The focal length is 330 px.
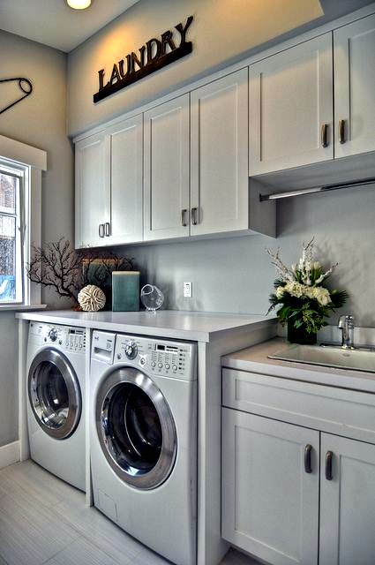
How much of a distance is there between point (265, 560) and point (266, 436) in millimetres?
509

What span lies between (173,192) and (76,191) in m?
1.05

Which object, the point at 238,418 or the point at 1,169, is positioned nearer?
the point at 238,418

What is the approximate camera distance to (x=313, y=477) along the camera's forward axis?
1.21 m

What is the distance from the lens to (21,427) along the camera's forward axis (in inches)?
90.4

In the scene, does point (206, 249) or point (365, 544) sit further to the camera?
point (206, 249)

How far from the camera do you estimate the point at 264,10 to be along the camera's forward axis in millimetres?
1579

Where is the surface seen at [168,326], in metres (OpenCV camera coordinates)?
(-0.09, 0.21, 1.54)

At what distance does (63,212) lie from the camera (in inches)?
104

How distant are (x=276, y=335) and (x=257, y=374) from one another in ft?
2.17

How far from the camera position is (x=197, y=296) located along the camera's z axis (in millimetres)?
2314

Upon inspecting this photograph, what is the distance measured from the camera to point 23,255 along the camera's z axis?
239 cm

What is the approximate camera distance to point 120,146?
91.3 inches

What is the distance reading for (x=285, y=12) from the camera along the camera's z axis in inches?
59.5

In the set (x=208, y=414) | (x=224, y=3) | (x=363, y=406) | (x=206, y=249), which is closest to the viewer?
(x=363, y=406)

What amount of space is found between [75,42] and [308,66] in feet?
6.28

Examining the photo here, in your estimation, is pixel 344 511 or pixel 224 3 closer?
pixel 344 511

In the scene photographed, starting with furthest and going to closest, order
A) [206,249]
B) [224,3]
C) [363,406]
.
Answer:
1. [206,249]
2. [224,3]
3. [363,406]

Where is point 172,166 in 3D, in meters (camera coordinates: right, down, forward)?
(-0.09, -0.72, 2.04)

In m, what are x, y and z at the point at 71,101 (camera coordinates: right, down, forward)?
(-0.92, -1.44, 2.59)

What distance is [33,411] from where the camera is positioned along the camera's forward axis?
2.19 m

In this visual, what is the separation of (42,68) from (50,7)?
1.49ft

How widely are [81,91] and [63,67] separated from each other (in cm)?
33
